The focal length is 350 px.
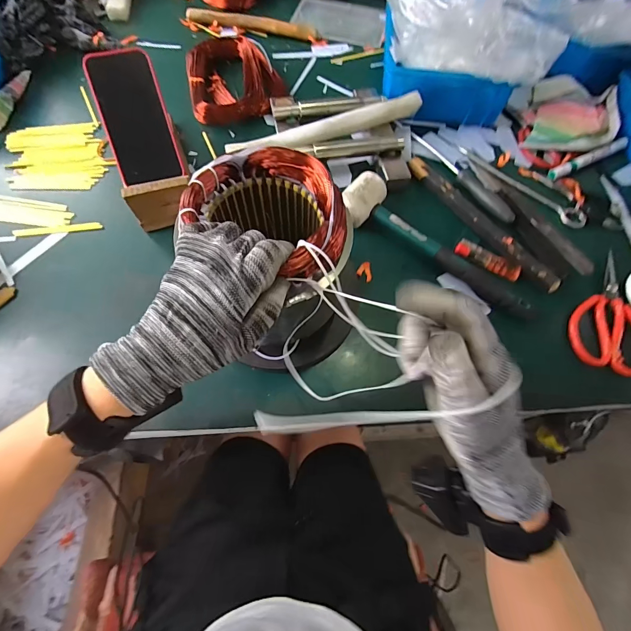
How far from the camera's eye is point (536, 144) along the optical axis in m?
0.537

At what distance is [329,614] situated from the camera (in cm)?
37.6

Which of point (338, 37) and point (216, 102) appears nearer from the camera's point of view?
point (216, 102)

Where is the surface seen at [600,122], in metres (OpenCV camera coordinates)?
(0.431, -0.292, 0.526)

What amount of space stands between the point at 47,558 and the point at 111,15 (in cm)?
110.9

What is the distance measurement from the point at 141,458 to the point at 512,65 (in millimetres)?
1163

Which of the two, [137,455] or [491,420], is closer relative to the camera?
[491,420]

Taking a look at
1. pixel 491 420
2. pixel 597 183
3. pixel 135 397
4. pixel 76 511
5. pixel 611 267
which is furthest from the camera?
pixel 76 511

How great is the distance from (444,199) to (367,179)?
11.8 centimetres

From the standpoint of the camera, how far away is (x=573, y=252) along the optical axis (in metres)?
0.474

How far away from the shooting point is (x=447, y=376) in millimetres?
198

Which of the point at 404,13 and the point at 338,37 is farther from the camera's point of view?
the point at 338,37

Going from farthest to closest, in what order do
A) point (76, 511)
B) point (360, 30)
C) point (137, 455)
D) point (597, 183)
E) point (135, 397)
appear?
point (137, 455) → point (76, 511) → point (360, 30) → point (597, 183) → point (135, 397)

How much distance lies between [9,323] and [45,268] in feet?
0.257

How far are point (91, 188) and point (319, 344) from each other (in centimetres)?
40.7

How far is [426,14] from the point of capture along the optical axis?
462mm

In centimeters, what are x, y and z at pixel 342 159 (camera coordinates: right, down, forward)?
(4.0, -23.7, 53.1)

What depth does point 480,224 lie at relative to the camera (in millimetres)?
471

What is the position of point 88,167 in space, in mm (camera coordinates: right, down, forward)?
(-333, -217, 511)

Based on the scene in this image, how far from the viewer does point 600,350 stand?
0.421 m

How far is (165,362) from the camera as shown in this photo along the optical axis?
232 mm

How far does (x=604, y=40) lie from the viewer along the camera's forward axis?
47.9 cm

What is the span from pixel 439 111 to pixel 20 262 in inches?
24.95
